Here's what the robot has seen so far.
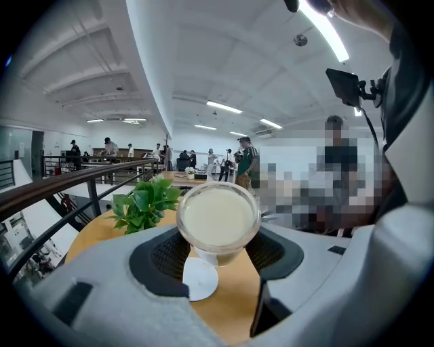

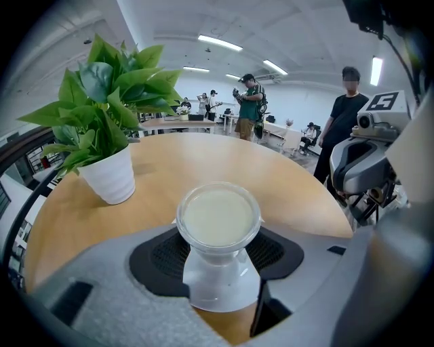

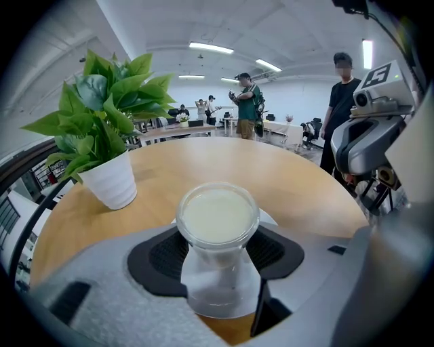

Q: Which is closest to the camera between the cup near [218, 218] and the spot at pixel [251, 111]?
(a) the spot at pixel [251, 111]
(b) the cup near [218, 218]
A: (b) the cup near [218, 218]
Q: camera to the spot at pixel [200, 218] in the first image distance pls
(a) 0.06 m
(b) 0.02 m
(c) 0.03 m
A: (a) 0.06 m
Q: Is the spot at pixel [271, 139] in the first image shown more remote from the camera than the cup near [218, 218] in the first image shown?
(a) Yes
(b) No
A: (a) Yes
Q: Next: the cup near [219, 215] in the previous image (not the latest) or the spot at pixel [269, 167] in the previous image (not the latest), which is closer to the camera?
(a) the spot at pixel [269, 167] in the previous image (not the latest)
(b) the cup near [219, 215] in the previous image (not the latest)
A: (b) the cup near [219, 215] in the previous image (not the latest)
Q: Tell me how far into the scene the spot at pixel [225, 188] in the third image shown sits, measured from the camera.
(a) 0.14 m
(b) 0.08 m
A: (b) 0.08 m
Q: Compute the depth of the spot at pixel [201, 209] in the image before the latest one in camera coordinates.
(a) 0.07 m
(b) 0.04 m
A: (a) 0.07 m
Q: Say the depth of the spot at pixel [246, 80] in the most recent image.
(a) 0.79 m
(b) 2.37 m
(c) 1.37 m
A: (c) 1.37 m
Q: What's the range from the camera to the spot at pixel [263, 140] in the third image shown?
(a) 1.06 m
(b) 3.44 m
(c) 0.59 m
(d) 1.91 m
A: (b) 3.44 m
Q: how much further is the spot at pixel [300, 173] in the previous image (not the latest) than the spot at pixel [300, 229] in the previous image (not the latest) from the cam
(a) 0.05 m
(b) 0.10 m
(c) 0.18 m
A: (c) 0.18 m
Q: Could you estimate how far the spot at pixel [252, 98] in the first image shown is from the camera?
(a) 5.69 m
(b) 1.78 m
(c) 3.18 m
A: (c) 3.18 m
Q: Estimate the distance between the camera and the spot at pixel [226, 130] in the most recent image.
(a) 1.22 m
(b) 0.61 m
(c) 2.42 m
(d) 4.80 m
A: (d) 4.80 m
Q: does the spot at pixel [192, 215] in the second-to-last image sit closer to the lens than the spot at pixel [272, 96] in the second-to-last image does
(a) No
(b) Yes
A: (b) Yes
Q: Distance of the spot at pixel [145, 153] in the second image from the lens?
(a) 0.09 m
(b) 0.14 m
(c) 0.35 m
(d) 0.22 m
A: (c) 0.35 m
